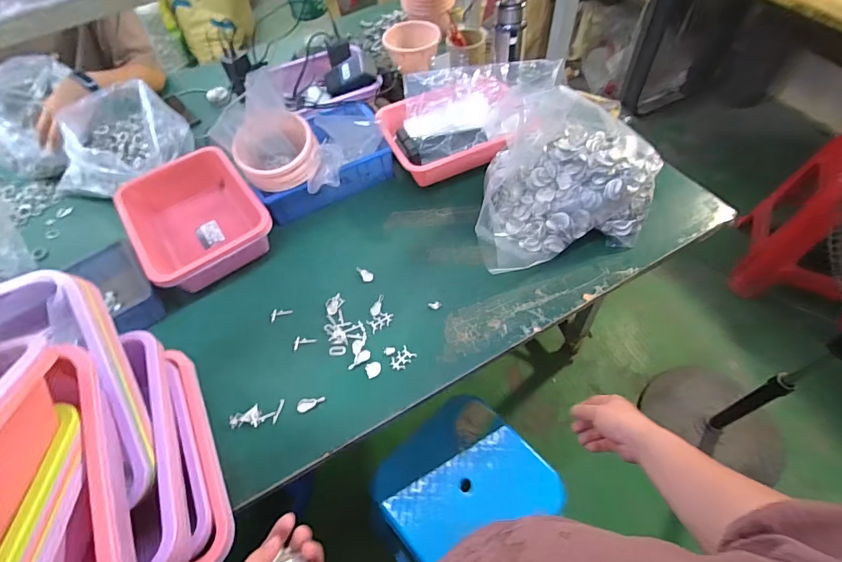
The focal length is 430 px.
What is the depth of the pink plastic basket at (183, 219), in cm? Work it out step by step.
Edges: (136, 255), (256, 194)
Physical size ≈ 26.7 cm
Size in pixels = √((256 − 136)² + (255 − 194)²) = 135 px
Depth = focal length × physical size / size in pixels = 430 × 26.7 / 135 = 85.0 cm
